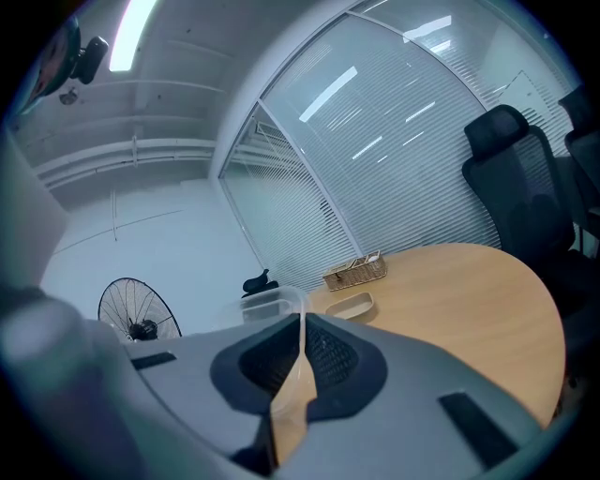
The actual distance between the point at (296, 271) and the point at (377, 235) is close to 0.80 metres.
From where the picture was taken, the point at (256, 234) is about 1.56 metres away.
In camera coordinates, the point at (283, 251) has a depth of 1.36 metres.
